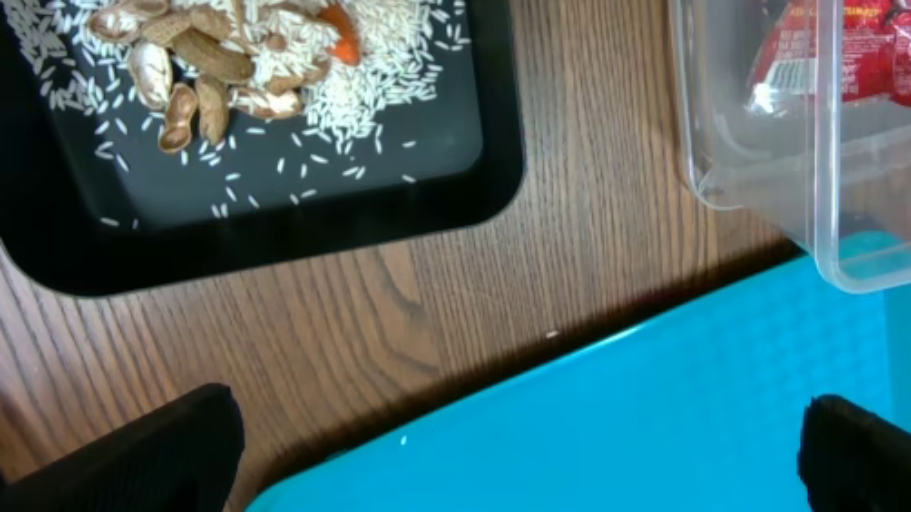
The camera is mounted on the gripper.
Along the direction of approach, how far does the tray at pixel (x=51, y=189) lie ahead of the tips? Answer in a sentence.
Only counting the approach direction, the tray at pixel (x=51, y=189) is forward of the fingertip plane by 5.3 in.

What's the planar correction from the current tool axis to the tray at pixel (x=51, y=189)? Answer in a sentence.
The in-plane displacement from the gripper axis to the tray at pixel (x=51, y=189) amounts to 7.2 in to the left and 0.8 in down.

